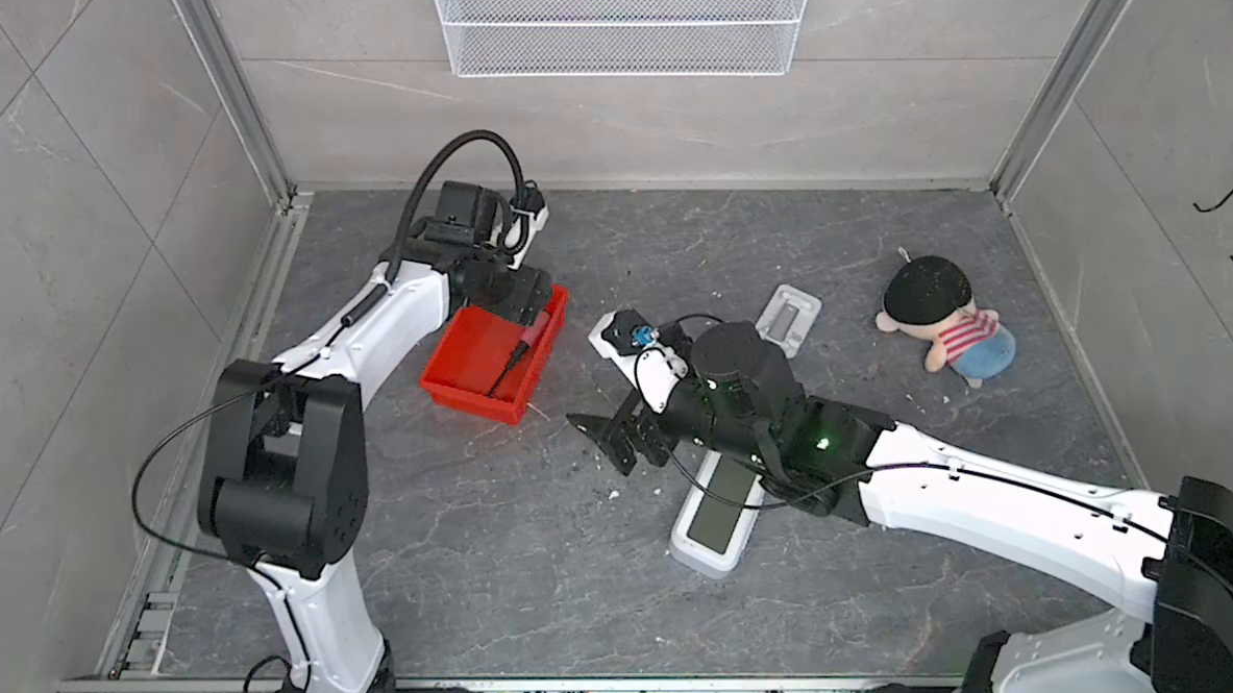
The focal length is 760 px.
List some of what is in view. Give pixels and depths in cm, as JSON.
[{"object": "white wire mesh basket", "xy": [497, 19], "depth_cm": 95.9}, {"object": "plush doll black hat", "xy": [927, 287], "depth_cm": 100.0}]
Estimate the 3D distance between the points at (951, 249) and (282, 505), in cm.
101.2
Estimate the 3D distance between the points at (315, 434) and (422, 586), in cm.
43.5
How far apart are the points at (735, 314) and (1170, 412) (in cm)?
54.4
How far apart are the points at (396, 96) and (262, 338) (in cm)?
39.7
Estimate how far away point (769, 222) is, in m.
1.196
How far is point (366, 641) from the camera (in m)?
0.640
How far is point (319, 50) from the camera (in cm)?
107.5
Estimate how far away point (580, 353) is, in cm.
103.3
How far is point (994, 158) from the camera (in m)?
1.247
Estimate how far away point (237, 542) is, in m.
0.510
